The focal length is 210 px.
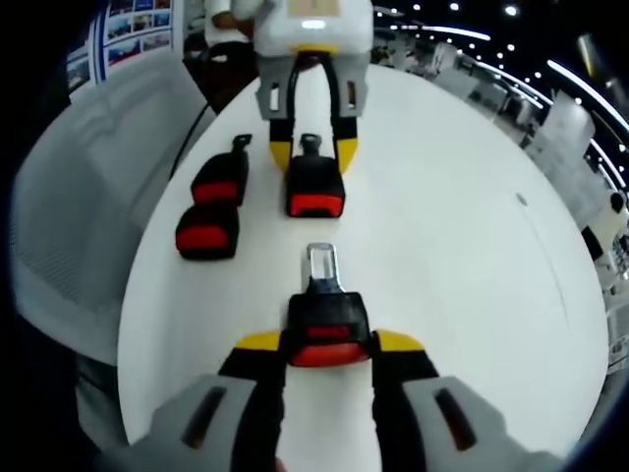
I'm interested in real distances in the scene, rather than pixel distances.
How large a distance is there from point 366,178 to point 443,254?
0.398 ft

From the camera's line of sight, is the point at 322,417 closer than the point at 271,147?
Yes

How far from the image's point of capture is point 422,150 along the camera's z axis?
0.295m

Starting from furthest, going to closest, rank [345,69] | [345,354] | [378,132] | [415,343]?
[378,132] > [345,69] > [345,354] > [415,343]

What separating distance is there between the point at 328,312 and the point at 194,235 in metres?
0.117

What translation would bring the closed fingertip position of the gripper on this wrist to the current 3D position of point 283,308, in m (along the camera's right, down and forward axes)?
(-0.031, -0.013, 0.016)

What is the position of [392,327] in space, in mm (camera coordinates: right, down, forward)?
(53, 65, 139)

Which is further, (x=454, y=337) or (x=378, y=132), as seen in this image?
(x=378, y=132)

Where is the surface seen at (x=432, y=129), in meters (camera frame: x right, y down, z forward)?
(0.252, -0.251, 0.373)

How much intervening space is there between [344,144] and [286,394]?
0.698 ft

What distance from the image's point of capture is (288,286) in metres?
0.152

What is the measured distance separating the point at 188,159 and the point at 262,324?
0.251 meters

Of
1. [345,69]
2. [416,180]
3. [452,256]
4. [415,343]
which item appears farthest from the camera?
[416,180]

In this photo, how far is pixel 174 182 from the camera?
208 millimetres

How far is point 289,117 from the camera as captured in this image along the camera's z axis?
0.541 feet

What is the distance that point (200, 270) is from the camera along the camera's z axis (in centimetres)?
15.0

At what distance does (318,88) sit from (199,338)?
58.9cm

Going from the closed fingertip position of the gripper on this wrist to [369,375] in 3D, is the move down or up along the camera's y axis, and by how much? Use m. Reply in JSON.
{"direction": "down", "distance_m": 0.031}

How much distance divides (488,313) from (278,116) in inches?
10.80

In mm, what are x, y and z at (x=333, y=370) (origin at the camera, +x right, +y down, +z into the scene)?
(8, 87, 120)

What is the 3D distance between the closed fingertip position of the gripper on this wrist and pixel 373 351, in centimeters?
4.0

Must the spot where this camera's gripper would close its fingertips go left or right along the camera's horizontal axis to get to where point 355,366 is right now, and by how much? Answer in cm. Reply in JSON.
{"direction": "right", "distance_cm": 1.9}

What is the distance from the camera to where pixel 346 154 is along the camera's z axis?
192 mm

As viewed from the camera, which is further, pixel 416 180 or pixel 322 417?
pixel 416 180

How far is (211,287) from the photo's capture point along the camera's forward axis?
0.472 ft

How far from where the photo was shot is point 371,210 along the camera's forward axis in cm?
20.2

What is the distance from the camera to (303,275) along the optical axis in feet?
0.518
